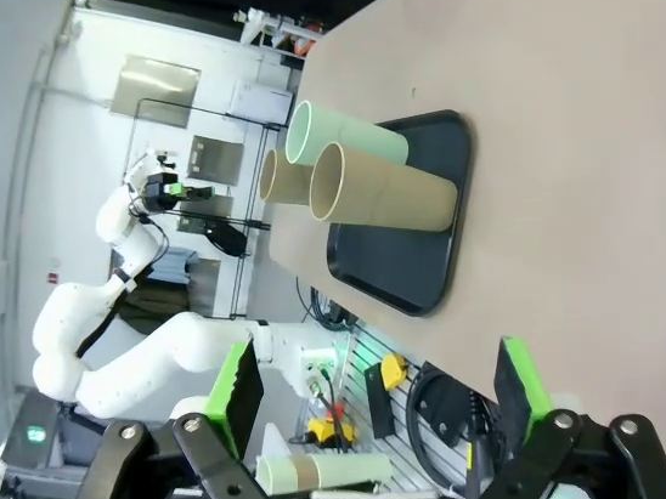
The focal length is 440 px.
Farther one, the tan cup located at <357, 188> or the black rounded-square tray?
The black rounded-square tray is more distant.
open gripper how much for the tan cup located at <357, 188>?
68 millimetres wide.
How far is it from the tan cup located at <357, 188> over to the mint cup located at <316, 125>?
Estimated: 149 millimetres.
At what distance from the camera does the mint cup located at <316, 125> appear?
It's roughly 538 millimetres from the lens.
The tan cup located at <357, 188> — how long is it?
I'd put the tan cup located at <357, 188> at 168 millimetres.
